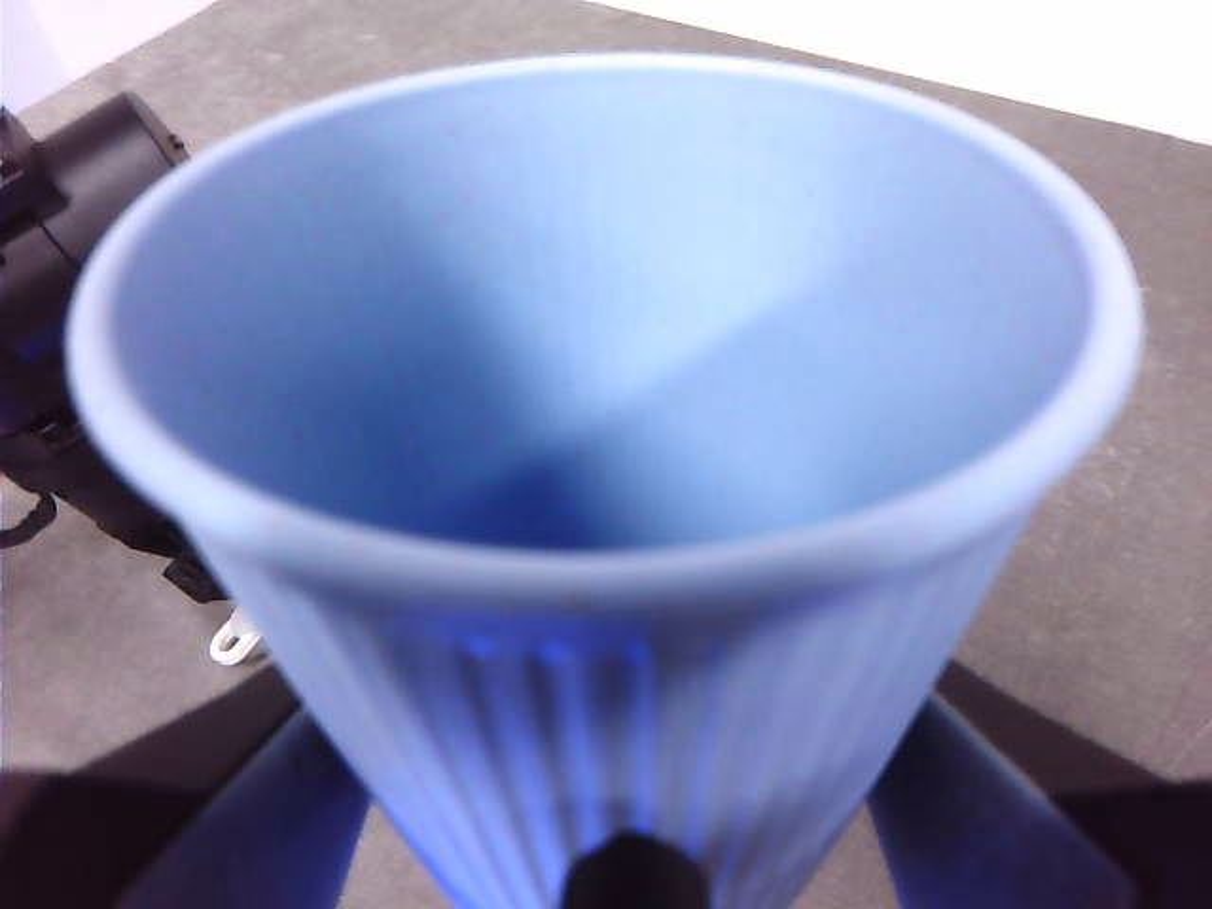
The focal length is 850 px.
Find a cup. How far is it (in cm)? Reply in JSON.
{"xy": [612, 411], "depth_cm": 12.5}
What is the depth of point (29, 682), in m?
0.409
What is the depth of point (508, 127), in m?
0.103
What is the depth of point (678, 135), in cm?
10.3
